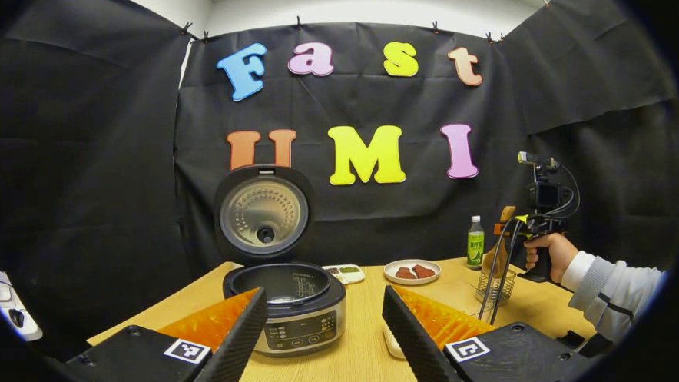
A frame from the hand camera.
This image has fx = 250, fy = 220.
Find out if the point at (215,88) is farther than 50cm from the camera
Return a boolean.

True

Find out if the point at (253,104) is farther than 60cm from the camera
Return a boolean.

True

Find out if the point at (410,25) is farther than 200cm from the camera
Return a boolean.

False

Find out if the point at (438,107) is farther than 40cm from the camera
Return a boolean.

True

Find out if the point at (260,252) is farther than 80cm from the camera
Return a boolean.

False

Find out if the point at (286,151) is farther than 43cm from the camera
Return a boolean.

True

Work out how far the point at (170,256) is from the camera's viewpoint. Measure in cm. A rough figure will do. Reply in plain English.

Looking through the camera, the point at (170,256) is about 84cm away.

